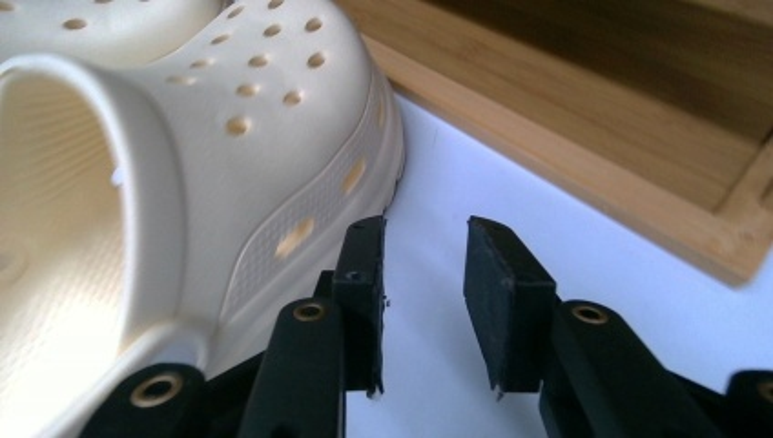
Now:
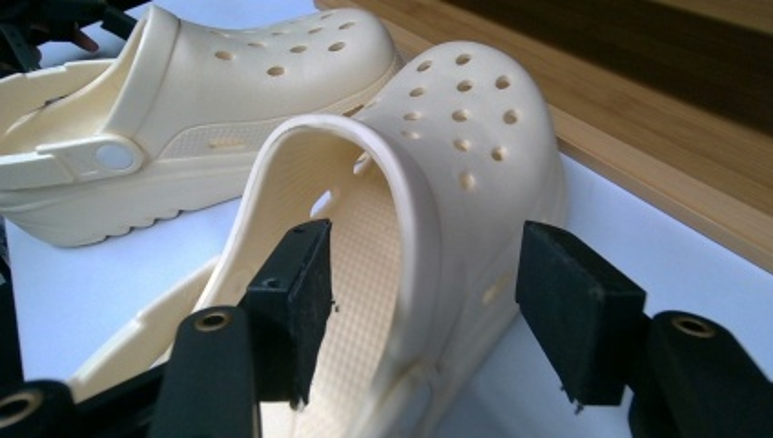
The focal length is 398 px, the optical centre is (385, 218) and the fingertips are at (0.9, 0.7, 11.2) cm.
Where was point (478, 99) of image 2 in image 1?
[284, 43]
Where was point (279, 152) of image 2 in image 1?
[11, 104]
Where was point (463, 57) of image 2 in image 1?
[277, 0]
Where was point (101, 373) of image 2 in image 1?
out of view
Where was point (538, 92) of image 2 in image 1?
[355, 33]
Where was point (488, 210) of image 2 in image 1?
[263, 156]
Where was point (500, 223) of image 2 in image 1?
[285, 169]
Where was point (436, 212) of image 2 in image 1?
[178, 158]
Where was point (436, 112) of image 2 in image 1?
[232, 58]
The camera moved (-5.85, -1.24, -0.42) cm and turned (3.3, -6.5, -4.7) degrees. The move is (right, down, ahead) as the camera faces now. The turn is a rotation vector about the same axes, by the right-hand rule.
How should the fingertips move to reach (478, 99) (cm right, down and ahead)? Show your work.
Match in image 1: (284, 43)
Lens distortion: small
Corrected for the turn = (284, 43) rotated by (-3.3, 6.5, 4.7) degrees = (346, 67)
Parallax in x = 346 − 478 = -132 px
Pixels from centre = 346 − 385 = -39 px
Depth = (focal length × move right − pixels from centre × move ahead) / parallax = (398 × (-5.85) − (-39) × (-0.42)) / (-132) = (-2328.3 − 16.38) / (-132) = -2344.68 / (-132) = 17.8 cm
Right of the camera = (x − centre x) × depth / focal length = (478 − 385) × 17.8 / 398 = 4.2 cm
Down from the camera = (y − centre y) × depth / focal length = (99 − 218) × 17.8 / 398 = -5.3 cm
From the fingertips = (right, down, depth) − fingertips = (4.2, -5.3, 17.8) − (0.9, 0.7, 11.2) = (3.3, -6.0, 6.6) cm
Is that point where the fingertips would close? no
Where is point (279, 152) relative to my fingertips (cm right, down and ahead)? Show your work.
Match in image 1: (11, 104)
Lens distortion: small
Corrected for the turn = (11, 104) rotated by (-3.3, 6.5, 4.7) degrees = (101, 112)
Parallax in x = 101 − 279 = -178 px
Pixels from centre = 101 − 385 = -284 px
Depth = (focal length × move right − pixels from centre × move ahead) / parallax = (398 × (-5.85) − (-284) × (-0.42)) / (-178) = (-2328.3 − 119.28) / (-178) = -2447.58 / (-178) = 13.8 cm
Right of the camera = (x − centre x) × depth / focal length = (279 − 385) × 13.8 / 398 = -3.7 cm
Down from the camera = (y − centre y) × depth / focal length = (152 − 218) × 13.8 / 398 = -2.3 cm
From the fingertips = (right, down, depth) − fingertips = (-3.7, -2.3, 13.8) − (0.9, 0.7, 11.2) = (-4.6, -3.0, 2.6) cm
Is that point where the fingertips would close? no
